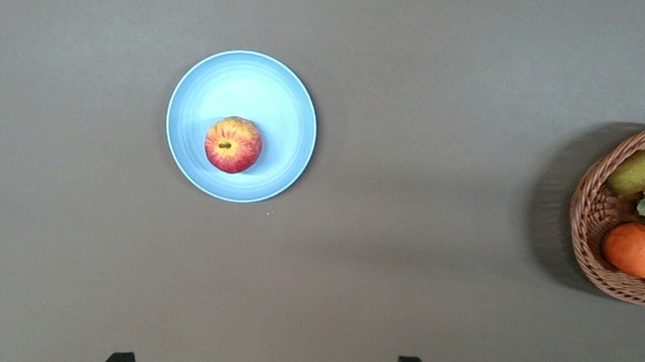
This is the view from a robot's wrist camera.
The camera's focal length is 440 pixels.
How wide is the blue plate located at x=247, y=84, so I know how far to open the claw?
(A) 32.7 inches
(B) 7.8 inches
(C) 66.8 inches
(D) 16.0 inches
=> (B)
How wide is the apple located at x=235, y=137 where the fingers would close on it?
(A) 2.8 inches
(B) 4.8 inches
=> (A)
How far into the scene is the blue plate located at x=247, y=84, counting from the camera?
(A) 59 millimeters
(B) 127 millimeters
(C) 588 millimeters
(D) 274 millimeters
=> (C)
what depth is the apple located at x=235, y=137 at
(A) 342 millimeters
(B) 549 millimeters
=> (B)
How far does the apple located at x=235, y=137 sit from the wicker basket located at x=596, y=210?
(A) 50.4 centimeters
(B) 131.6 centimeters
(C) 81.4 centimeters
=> (A)
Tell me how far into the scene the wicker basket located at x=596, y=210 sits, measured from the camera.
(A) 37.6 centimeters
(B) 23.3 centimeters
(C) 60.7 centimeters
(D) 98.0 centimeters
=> (C)
